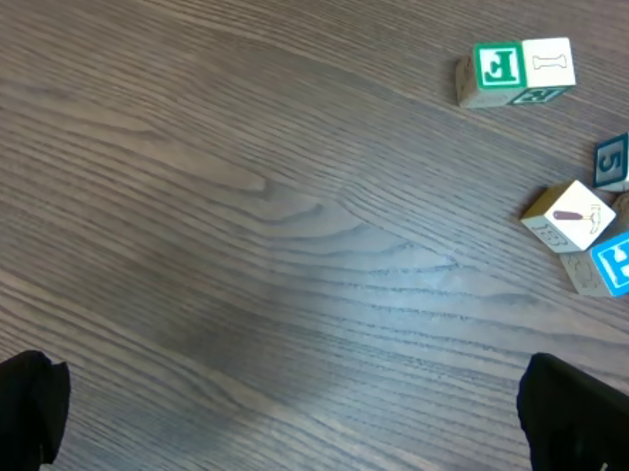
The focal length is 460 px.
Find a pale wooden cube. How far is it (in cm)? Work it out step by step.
Pixel: (568, 216)
Edge pixels: (546, 242), (590, 192)
Size in the image = √((590 - 546)² + (242 - 192)²) = 67 px
Actual size ≈ 3.8 cm
Depth = focal length × actual size / size in the image = 460 × 3.8 / 67 = 26.1 cm
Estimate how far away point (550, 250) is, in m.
0.29
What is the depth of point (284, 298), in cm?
29.0
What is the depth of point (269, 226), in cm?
29.6
